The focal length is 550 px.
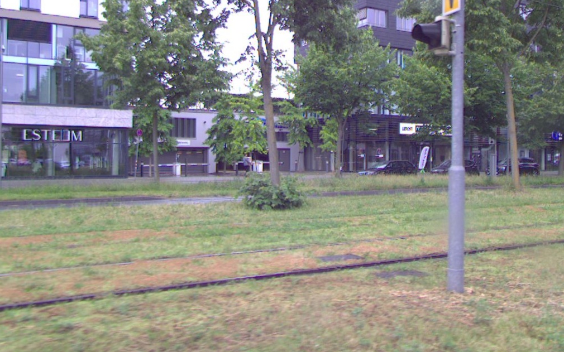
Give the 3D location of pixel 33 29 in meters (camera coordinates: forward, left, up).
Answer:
(35.02, 15.65, 8.94)

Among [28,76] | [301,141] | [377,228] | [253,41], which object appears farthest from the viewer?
[301,141]

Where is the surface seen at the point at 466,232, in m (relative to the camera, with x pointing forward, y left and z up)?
(8.84, -2.99, -0.88)

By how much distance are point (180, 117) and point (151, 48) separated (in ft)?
98.6

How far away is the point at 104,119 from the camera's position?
122ft

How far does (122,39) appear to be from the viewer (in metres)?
24.5

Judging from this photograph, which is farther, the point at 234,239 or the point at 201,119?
the point at 201,119

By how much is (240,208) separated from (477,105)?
2730cm

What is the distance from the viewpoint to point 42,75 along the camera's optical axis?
35.8 metres

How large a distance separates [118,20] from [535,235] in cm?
1990

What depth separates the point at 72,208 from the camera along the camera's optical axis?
38.7ft

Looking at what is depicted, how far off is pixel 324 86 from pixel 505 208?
1892cm

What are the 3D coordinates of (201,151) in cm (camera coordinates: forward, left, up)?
(5230, 758, 229)

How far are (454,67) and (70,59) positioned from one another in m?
35.1

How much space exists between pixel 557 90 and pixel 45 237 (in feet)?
125

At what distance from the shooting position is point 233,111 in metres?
53.1

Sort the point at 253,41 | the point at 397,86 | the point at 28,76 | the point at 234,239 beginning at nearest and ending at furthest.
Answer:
the point at 234,239 < the point at 253,41 < the point at 397,86 < the point at 28,76

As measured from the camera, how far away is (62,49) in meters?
36.3

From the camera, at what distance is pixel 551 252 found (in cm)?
734

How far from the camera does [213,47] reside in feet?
78.6

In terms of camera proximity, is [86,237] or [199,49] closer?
[86,237]

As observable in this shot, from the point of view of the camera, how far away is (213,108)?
51995 millimetres

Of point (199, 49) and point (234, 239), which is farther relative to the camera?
point (199, 49)
